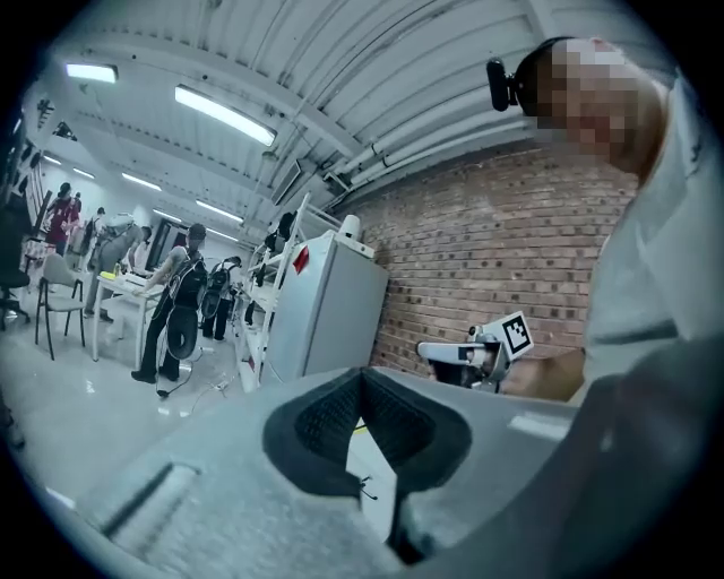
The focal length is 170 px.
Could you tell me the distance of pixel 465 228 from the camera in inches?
36.91

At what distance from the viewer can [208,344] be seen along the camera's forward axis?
2.157 m

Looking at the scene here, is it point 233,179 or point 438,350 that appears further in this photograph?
point 233,179

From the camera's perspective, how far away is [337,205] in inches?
90.25

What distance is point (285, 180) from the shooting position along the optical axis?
2028 mm

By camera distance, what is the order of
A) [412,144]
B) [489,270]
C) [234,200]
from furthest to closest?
1. [234,200]
2. [412,144]
3. [489,270]

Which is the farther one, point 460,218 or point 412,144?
point 412,144

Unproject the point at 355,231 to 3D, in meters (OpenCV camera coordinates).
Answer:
(-0.035, -0.435, 1.284)

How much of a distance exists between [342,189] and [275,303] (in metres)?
1.707

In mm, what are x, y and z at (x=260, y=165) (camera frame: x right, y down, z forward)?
(-1526, -1869, 2068)

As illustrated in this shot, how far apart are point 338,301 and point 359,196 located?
1.627 metres

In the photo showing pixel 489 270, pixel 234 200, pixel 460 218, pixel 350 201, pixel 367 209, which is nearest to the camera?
pixel 489 270

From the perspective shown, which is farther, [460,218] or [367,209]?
[367,209]

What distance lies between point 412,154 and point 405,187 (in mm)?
310

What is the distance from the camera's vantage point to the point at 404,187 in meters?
1.446

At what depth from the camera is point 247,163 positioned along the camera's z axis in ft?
6.611

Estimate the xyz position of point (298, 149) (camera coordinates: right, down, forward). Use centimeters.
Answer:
(-78.8, -174.6, 174.6)

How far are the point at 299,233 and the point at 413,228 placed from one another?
0.905 meters

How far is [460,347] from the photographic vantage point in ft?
0.743

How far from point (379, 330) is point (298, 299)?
63.0 cm

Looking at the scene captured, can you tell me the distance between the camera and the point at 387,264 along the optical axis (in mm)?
1347

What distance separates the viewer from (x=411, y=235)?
4.091ft

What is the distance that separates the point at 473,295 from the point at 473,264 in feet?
0.606
